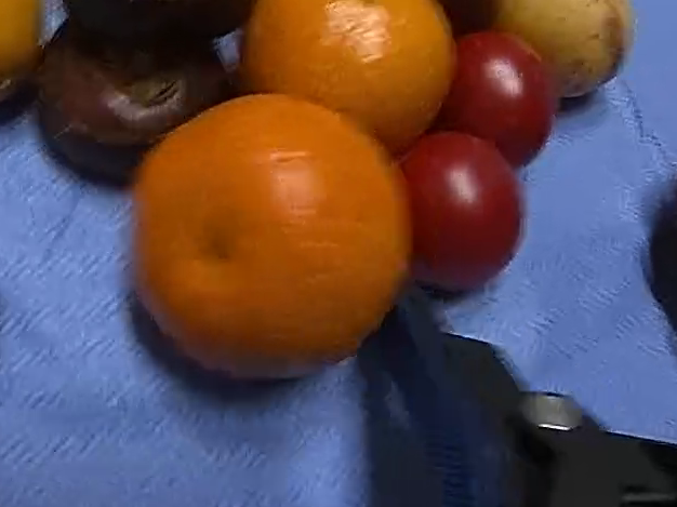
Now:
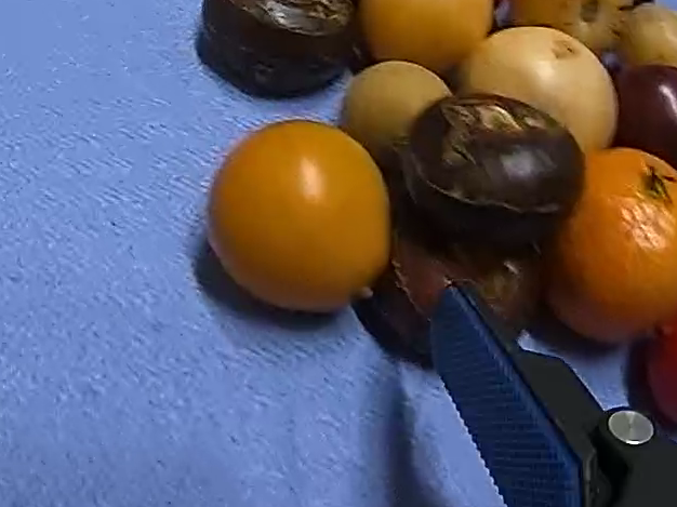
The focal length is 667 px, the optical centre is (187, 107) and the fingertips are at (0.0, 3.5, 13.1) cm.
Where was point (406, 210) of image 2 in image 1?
[70, 15]
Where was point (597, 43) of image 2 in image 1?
out of view
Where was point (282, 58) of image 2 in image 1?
out of view
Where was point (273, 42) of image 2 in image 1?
out of view
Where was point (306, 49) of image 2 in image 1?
out of view
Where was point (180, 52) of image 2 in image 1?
out of view
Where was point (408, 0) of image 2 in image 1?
out of view
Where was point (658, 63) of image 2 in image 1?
out of view
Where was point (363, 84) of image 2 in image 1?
out of view
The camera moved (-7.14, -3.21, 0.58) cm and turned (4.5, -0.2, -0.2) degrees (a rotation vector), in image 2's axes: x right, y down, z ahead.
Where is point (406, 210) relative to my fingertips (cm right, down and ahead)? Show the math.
Match in image 1: (70, 15)
Lens distortion: small
With the camera's turn undone = (70, 15) rotated by (-4.5, 0.2, 0.2) degrees = (74, 68)
Disparity in x = 74 - 406 = -332 px
Pixels from centre = 74 - 187 = -113 px
Depth = (focal length * move right - pixels from centre * move ahead) / disparity = (667 * (-7.14) - (-113) * 0.58) / (-332) = (-4762.38 - (-65.54)) / (-332) = -4696.84 / (-332) = 14.1 cm
Right of the camera ≈ 4.8 cm
Down from the camera ≈ 2.3 cm
Offset = (right, down, depth) - fingertips = (4.8, 2.3, 14.1) - (0.0, 3.5, 13.1) = (4.8, -1.2, 1.0) cm
Would the fingertips close on that exact spot? maybe
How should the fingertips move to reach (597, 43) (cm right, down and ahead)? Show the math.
Match in image 1: out of view, so can't triangulate
Depth ≈ 18.6 cm
Right of the camera ≈ 13.3 cm
Down from the camera ≈ -2.1 cm
Offset = (right, down, depth) - fingertips = (13.3, -2.1, 18.6) - (0.0, 3.5, 13.1) = (13.3, -5.6, 5.5) cm
Would the fingertips close on that exact spot? no
